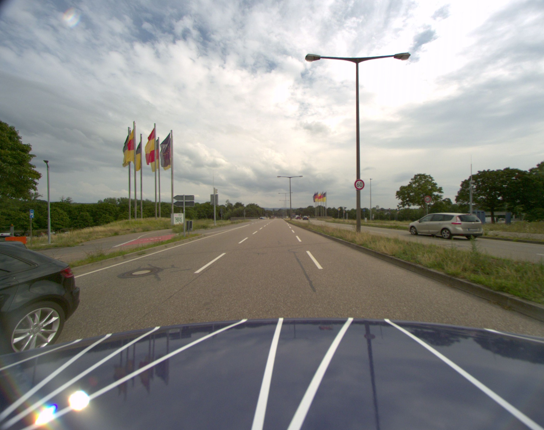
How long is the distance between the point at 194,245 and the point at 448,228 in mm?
15272

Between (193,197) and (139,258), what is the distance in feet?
24.7

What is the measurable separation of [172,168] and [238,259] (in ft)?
139

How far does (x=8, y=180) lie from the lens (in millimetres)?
19608

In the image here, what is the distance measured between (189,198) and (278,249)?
30.2ft

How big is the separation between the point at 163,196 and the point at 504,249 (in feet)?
179

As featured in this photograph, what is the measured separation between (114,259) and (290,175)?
4022 cm

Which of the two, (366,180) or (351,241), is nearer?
(351,241)

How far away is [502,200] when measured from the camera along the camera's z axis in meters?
36.1

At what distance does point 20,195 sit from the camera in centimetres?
1828

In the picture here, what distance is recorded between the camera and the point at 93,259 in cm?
770

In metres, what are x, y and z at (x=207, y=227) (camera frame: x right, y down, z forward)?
(-9.01, 1.69, 29.17)

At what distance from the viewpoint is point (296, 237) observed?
12963 millimetres

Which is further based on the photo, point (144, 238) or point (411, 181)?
point (411, 181)

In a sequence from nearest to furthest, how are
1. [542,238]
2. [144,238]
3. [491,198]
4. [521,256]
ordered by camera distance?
1. [521,256]
2. [542,238]
3. [144,238]
4. [491,198]

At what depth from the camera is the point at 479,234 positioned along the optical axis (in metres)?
10.1

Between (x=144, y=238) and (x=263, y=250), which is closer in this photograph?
(x=263, y=250)

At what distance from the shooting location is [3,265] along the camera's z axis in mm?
2443

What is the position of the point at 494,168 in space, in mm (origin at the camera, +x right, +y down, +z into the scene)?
(42807, -8886, 37598)

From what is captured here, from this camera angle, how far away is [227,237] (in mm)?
16468

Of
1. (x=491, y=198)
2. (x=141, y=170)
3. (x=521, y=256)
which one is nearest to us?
(x=521, y=256)

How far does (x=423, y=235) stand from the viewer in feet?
45.2

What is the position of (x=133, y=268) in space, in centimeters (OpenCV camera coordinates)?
(-471, 183, 723)
